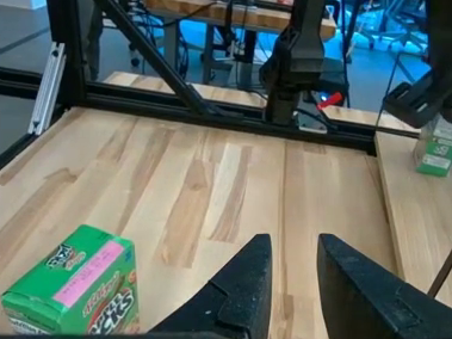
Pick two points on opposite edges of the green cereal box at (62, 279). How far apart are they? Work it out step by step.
True size ≈ 7.6 cm
Edges: (19, 279), (135, 279)
Apparent size = 135 − 19 = 116 px
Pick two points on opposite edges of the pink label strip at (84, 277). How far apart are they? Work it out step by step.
True size ≈ 5.1 cm
Edges: (61, 302), (117, 243)
Apparent size = √((117 − 61)² + (302 − 243)²) = 81 px
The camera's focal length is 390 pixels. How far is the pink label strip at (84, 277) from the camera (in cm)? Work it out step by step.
Depth = focal length × true size ÷ apparent size = 390 × 5.1 ÷ 81 = 24.6 cm
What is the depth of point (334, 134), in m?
0.697
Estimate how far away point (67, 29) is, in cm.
60.2
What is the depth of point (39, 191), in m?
0.480
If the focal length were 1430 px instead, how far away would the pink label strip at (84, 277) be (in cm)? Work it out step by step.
Depth = focal length × true size ÷ apparent size = 1430 × 5.1 ÷ 81 = 90.0 cm
